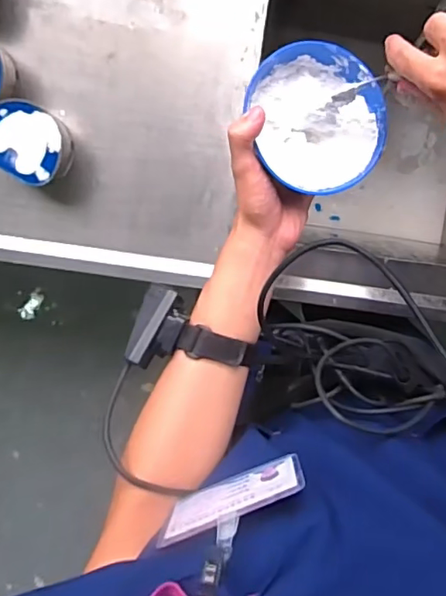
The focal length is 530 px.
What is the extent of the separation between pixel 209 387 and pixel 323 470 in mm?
115

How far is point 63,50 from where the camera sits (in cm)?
70.1

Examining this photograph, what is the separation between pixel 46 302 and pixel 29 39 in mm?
1051

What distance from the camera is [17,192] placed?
76.6 cm

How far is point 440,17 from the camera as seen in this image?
322mm

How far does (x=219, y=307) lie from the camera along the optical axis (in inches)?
18.56

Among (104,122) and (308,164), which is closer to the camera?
(308,164)

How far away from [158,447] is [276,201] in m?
0.22

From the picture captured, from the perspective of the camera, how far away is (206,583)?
1.130 ft

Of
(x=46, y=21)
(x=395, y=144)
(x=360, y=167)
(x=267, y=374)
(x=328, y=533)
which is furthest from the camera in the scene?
(x=395, y=144)

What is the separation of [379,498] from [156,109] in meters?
0.55

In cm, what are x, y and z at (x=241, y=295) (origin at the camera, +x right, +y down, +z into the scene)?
(1.8, -0.4, 47.3)

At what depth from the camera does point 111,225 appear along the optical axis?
759 mm

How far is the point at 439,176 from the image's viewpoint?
1.10 meters

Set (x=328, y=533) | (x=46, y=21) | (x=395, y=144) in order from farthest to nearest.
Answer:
(x=395, y=144), (x=46, y=21), (x=328, y=533)

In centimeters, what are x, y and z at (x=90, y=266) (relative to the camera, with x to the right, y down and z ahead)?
(-17.9, -4.8, 78.5)

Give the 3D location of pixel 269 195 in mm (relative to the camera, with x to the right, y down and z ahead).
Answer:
(41, -90, 454)

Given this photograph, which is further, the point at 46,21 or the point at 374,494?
the point at 46,21

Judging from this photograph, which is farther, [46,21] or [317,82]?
[46,21]

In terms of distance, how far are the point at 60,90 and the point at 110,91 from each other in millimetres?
66

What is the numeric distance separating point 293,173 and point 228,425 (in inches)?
9.03

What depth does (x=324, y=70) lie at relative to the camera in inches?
18.32

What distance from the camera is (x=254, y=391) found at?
62.7 cm
